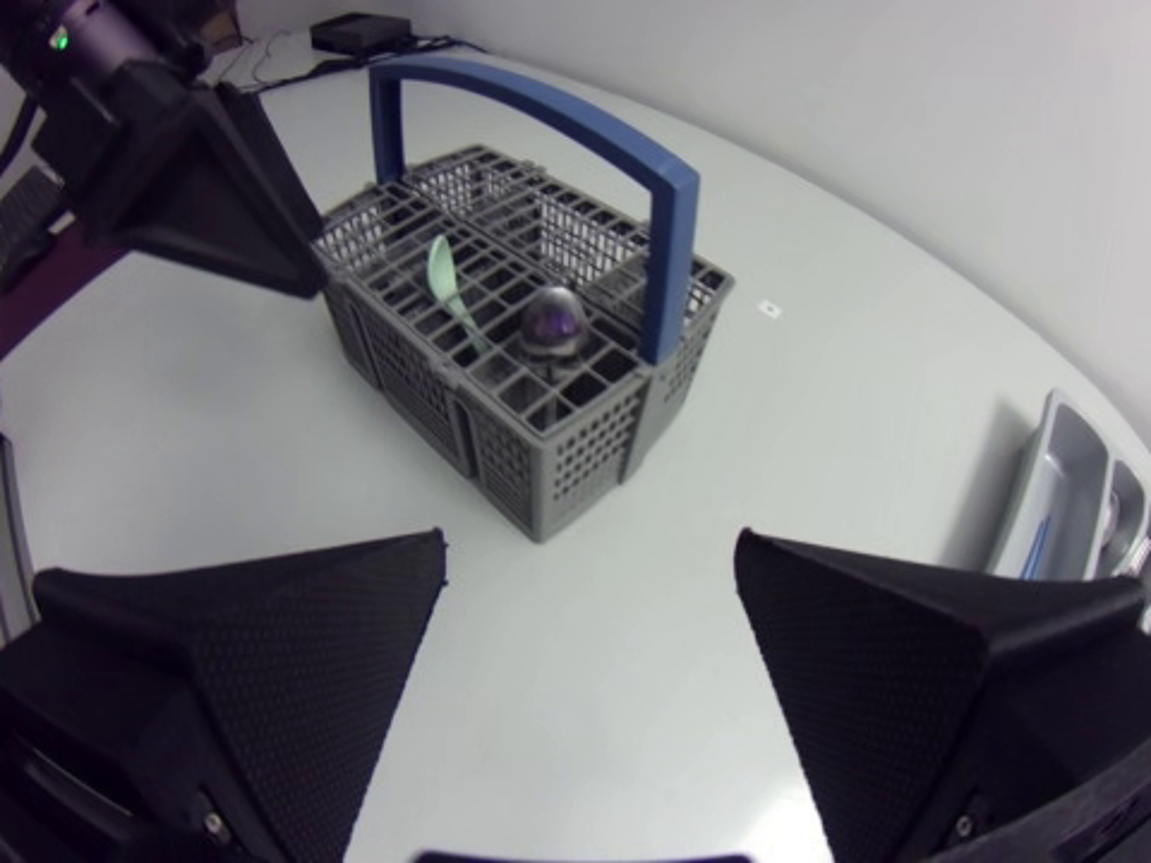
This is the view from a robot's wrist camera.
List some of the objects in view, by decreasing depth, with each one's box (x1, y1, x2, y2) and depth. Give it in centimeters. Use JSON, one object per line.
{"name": "green spoon", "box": [427, 235, 492, 355], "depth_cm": 24.2}
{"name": "metal spoon", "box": [518, 285, 590, 429], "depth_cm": 22.6}
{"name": "gray cutlery basket", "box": [317, 146, 731, 542], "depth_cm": 21.2}

